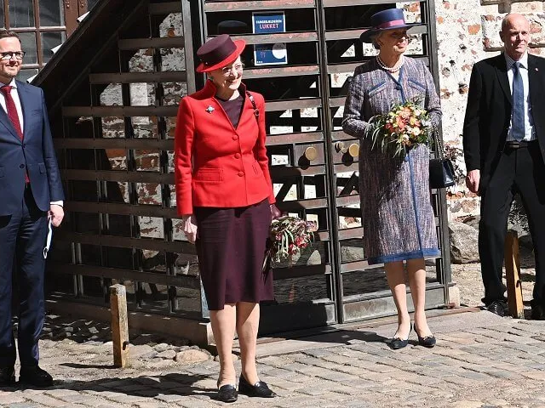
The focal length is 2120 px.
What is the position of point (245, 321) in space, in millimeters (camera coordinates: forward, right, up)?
(11222, -142, -626)

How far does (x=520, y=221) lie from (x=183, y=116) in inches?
344

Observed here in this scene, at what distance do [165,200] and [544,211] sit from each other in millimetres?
2546

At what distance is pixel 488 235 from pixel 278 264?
4.78ft

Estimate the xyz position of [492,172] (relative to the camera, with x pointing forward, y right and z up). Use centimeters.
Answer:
(1409, 147, 21)

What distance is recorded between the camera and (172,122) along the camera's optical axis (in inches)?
750

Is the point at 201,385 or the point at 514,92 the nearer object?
the point at 201,385

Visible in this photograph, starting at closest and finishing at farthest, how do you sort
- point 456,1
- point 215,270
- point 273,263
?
point 215,270 < point 273,263 < point 456,1

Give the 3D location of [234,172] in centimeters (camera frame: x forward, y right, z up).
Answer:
(1113, -20, 17)

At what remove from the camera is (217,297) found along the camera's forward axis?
11045mm

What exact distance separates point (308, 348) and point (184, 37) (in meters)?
2.07

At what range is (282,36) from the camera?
13.6 metres

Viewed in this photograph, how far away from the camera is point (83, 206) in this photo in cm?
1545

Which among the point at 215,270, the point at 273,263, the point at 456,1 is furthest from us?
the point at 456,1

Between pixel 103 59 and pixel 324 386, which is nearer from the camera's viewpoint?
pixel 324 386

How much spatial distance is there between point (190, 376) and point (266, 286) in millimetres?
1058

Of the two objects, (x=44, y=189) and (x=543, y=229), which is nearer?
(x=44, y=189)

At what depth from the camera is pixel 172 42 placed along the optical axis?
1337cm

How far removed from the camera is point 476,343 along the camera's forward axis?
1285cm

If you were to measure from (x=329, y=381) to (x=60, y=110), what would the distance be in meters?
4.91

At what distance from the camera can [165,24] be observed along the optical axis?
19.4 meters

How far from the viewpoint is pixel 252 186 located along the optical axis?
36.7ft

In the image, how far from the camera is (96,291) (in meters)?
16.4
